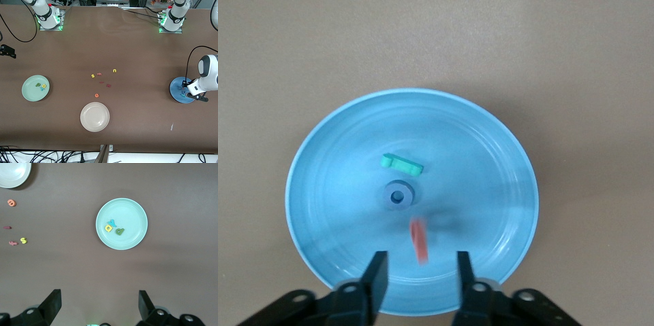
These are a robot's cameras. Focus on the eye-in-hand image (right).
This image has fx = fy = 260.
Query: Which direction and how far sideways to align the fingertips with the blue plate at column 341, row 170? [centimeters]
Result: Estimate: 6.8cm left.
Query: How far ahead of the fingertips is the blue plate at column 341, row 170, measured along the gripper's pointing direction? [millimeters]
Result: Still 53mm.
